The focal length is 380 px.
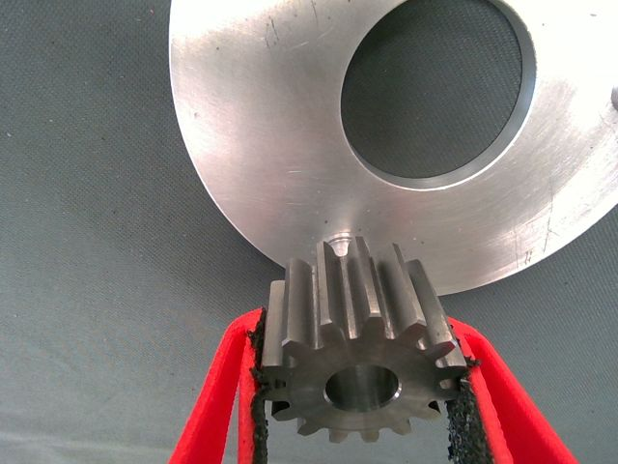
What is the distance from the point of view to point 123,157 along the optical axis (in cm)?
11.2

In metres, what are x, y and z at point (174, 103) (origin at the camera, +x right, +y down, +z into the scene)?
(-0.037, -0.034, 0.097)

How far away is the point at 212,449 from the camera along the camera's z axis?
0.214ft

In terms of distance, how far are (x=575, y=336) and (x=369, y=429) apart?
0.12 meters

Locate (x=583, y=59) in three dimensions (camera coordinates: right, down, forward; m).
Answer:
(0.066, -0.044, 0.092)

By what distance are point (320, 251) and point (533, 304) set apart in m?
0.10

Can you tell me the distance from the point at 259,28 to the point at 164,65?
0.03m

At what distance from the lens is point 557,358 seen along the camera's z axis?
6.42 inches

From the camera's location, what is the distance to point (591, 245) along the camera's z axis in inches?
5.14

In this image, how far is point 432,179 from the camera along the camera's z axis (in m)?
0.11

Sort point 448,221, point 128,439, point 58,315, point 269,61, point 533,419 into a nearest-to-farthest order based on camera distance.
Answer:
point 533,419, point 269,61, point 448,221, point 58,315, point 128,439

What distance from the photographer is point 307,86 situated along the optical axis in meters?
0.10

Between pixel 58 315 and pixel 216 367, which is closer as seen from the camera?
pixel 216 367

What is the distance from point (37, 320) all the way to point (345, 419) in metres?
0.14

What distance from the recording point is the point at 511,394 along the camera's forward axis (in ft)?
0.23

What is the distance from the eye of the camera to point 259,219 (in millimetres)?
115

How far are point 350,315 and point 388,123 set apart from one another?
0.195 feet

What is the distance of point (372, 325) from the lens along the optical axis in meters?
0.07

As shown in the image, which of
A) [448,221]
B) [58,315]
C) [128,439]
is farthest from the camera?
[128,439]

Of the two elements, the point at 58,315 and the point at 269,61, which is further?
the point at 58,315

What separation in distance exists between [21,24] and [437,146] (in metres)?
0.11

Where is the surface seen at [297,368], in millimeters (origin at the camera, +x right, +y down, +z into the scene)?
(-4, 27, 75)

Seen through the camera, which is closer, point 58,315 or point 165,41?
point 165,41
